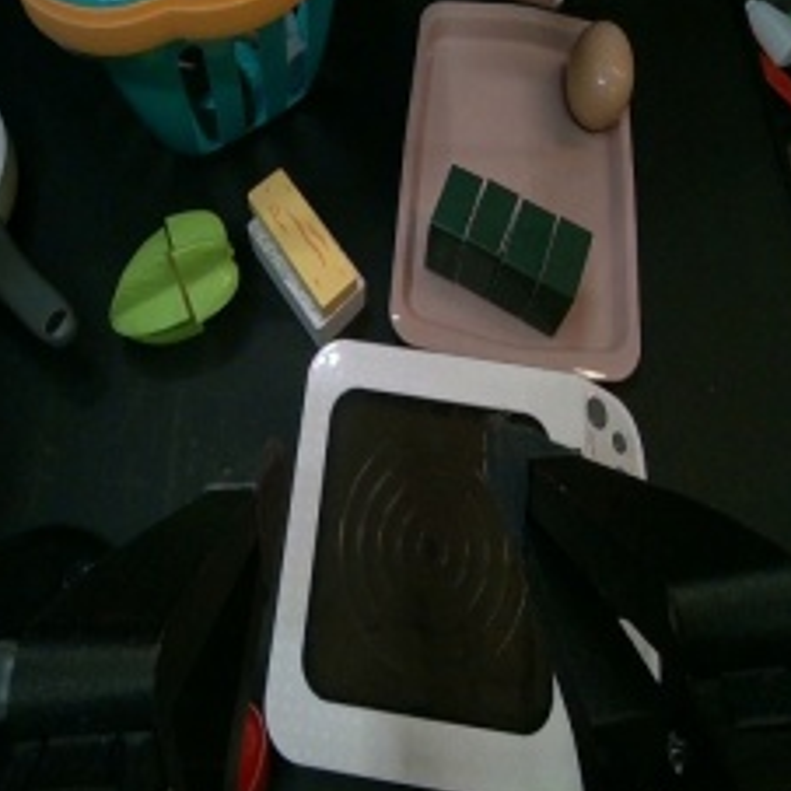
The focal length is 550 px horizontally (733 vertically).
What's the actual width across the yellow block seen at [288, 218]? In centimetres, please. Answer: ~2.5 cm
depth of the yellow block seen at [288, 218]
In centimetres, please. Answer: ~30.6 cm
